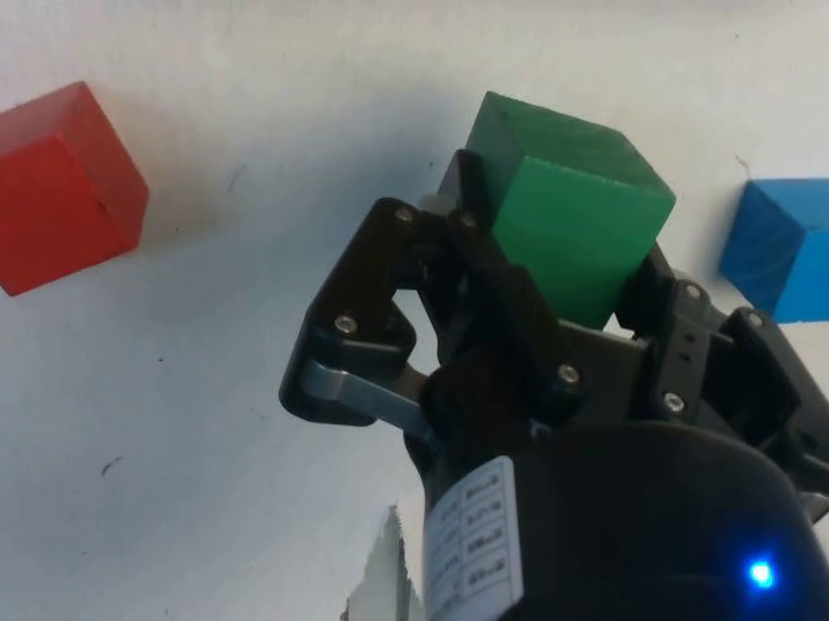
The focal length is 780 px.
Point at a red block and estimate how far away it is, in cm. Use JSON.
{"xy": [73, 188], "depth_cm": 26.5}
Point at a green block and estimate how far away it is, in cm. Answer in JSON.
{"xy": [579, 206], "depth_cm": 19.8}
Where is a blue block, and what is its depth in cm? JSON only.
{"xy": [775, 258], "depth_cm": 35.3}
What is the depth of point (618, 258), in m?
0.206
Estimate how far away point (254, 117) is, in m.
0.313
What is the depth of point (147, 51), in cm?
29.2
